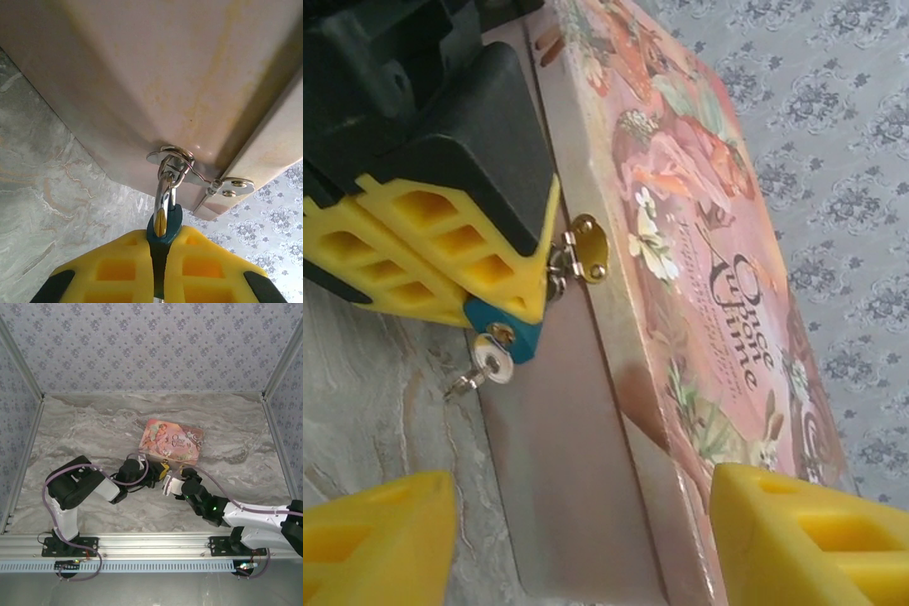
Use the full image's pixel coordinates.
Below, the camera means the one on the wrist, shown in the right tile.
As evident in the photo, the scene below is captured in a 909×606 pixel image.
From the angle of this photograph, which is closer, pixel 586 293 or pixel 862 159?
pixel 586 293

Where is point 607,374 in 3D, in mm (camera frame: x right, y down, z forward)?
(0, 23, 158)

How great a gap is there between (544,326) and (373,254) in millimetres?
73

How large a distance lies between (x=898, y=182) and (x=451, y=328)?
498 mm

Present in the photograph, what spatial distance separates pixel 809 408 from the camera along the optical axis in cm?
25.7

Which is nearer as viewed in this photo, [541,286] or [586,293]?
[541,286]

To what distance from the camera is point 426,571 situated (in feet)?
0.24

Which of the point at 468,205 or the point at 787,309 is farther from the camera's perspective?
the point at 787,309

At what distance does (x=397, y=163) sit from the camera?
8.2 cm

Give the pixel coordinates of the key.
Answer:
(491,365)

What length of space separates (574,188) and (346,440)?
0.11 m

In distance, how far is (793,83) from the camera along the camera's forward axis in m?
0.53

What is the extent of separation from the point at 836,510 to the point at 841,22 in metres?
0.56

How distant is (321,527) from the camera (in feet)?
0.23

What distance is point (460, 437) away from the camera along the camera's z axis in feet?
0.62

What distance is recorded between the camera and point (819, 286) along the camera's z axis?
581mm

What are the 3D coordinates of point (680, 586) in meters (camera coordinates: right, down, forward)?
(0.022, 0.085, 0.148)

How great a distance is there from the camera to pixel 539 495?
0.590 ft
